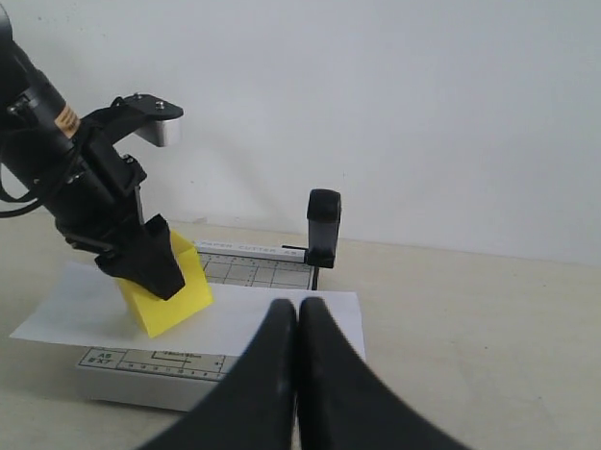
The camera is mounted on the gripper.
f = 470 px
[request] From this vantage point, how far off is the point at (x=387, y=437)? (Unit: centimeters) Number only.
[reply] 6
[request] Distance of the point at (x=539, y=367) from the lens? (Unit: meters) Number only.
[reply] 0.47
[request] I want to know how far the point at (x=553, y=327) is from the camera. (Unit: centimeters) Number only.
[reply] 53
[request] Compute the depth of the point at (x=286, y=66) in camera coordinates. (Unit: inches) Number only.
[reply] 24
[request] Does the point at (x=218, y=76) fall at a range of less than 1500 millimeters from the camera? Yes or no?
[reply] yes
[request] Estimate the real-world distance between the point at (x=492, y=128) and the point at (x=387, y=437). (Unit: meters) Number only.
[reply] 0.61
